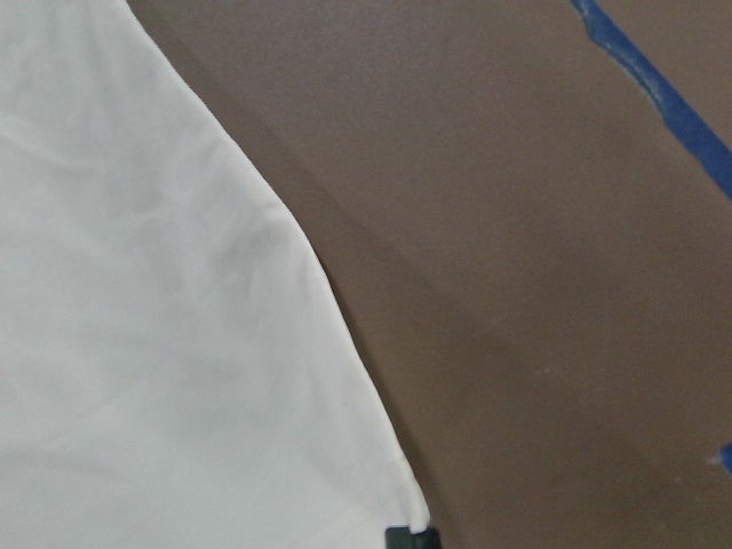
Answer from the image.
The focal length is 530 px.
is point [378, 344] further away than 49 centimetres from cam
nope
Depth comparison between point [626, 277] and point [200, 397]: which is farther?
point [200, 397]
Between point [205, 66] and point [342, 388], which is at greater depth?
point [205, 66]
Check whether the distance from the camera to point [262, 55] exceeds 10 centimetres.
yep
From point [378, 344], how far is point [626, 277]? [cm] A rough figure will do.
9 centimetres
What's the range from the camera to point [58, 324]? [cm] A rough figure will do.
23 centimetres
